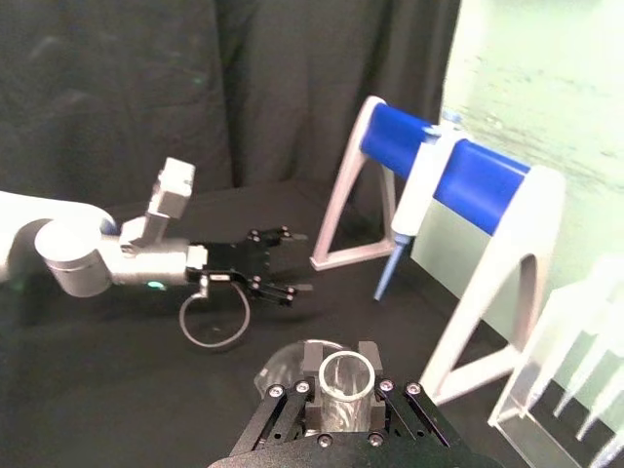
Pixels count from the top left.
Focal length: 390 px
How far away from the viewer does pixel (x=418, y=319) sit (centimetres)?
56.0 centimetres
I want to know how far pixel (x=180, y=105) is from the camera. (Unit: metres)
0.746 metres
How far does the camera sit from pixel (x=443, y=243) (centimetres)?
100.4 centimetres
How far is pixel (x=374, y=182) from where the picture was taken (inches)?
38.7 inches
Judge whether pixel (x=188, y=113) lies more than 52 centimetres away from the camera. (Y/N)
Y
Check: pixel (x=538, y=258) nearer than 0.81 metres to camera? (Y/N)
Y
